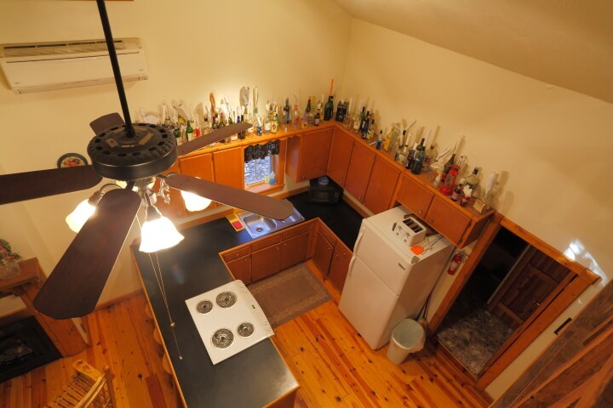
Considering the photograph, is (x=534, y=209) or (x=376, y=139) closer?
(x=534, y=209)

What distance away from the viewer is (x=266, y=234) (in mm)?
3717

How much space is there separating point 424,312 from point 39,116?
3.82 m

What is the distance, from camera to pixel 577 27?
1201 mm

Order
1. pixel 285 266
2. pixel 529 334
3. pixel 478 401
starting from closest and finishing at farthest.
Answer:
1. pixel 529 334
2. pixel 478 401
3. pixel 285 266

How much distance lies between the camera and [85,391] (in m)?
2.21

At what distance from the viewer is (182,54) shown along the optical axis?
2664mm

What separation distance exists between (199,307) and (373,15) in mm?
2900

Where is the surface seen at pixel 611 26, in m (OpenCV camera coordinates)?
(0.98, -0.57, 1.08)

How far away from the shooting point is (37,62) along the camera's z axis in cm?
210

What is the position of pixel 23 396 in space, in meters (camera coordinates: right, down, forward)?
(-2.47, 1.68, 2.93)

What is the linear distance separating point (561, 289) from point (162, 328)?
3.08m

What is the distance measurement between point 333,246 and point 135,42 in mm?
2665

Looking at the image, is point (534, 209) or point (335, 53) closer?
point (534, 209)

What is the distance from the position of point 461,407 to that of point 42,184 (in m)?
3.68

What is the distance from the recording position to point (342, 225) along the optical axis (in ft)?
12.8

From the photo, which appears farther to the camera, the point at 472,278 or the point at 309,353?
the point at 472,278

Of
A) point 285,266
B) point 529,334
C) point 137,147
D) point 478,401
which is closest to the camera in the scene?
point 137,147

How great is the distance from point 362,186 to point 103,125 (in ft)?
8.66

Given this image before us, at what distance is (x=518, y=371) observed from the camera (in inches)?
111

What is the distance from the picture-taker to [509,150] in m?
2.42

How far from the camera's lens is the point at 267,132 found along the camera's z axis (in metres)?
3.35

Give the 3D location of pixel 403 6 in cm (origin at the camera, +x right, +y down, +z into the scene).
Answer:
(62, -128, 216)
